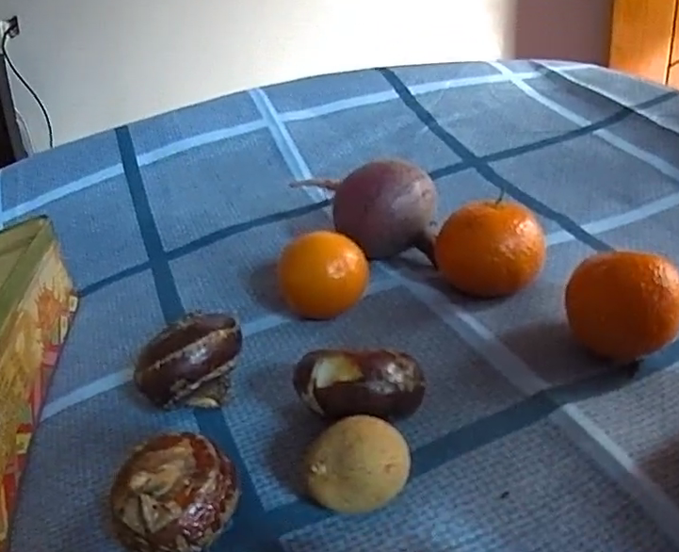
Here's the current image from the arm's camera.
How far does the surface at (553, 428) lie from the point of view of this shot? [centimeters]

~16.9 centimeters.

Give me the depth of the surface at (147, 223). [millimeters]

~353 millimeters.

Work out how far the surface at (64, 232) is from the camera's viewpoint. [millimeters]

~353 millimeters.

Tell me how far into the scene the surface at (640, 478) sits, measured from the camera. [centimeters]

~14.5 centimeters.

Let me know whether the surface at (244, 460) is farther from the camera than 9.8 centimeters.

Yes.

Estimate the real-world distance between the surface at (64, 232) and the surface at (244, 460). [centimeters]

~25.0 centimeters.

